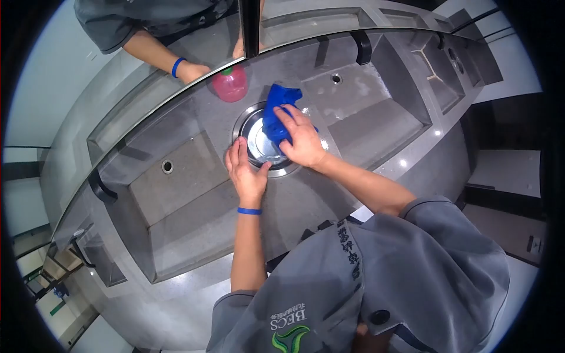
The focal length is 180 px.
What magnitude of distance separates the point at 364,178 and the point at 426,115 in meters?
0.567

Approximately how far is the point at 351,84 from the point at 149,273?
1147 mm

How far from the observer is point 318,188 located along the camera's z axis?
1.599 ft

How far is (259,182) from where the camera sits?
41.4 centimetres

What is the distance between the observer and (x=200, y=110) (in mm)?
443

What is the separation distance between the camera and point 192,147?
0.617 meters

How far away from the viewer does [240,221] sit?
15.54 inches

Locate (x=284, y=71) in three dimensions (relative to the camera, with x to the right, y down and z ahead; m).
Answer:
(0.018, -0.301, 0.468)

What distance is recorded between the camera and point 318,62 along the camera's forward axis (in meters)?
0.572

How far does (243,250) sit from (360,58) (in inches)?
22.20

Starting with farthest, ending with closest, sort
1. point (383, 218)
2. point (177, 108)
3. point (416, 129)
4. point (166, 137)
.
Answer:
1. point (416, 129)
2. point (166, 137)
3. point (177, 108)
4. point (383, 218)

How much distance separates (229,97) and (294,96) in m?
0.172

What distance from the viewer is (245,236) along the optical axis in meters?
0.378

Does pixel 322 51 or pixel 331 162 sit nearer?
pixel 331 162

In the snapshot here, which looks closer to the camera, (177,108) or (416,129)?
(177,108)

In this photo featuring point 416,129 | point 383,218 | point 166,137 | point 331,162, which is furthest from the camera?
point 416,129

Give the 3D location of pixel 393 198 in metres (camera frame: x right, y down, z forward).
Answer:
(0.221, 0.046, 0.298)

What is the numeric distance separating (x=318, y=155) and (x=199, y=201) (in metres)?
0.466

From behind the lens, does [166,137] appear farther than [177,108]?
Yes

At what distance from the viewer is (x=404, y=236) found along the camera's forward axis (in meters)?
0.179

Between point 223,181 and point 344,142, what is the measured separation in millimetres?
470

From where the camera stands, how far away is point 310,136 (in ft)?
1.310

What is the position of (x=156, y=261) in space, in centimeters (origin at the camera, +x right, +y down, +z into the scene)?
(-48.6, 34.7, 53.7)
